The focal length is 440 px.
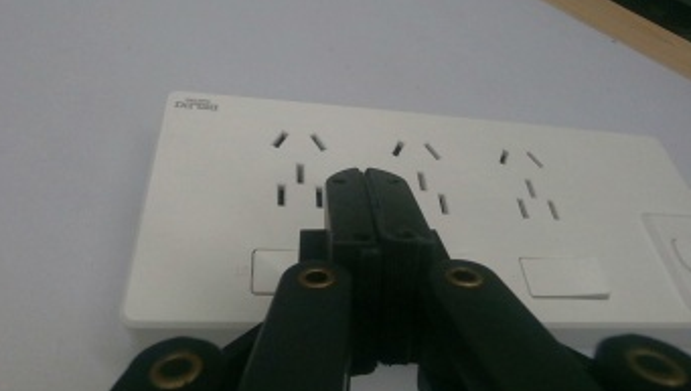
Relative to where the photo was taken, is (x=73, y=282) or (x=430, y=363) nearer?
(x=430, y=363)

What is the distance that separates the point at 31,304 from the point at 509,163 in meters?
0.175

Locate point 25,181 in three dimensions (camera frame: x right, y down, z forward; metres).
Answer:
(-0.115, -0.005, 0.149)

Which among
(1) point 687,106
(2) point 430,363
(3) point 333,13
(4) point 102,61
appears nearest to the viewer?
(2) point 430,363

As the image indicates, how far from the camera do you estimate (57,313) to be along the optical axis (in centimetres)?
13.1

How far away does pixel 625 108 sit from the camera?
26.2 cm

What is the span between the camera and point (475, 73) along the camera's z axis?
0.809 feet

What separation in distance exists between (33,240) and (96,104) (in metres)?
0.063

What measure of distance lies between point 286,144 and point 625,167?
144mm

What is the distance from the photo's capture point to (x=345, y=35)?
238 millimetres

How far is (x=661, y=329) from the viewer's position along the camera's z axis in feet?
0.514

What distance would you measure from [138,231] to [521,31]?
0.257 m

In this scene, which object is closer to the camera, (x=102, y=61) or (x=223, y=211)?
(x=223, y=211)

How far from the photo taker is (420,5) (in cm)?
27.1

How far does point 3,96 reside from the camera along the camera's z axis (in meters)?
0.165

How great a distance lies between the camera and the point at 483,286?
0.070m

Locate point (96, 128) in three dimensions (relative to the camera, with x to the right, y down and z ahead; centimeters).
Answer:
(-10.0, -2.7, 16.8)

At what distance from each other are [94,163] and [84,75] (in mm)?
48

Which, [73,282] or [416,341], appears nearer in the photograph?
[416,341]

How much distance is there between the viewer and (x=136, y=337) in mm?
120

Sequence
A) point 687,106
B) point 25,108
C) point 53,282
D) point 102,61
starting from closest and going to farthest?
point 53,282 < point 25,108 < point 102,61 < point 687,106

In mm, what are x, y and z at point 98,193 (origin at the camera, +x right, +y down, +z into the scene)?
(-90, -1, 154)

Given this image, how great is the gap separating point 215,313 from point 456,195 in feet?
0.305
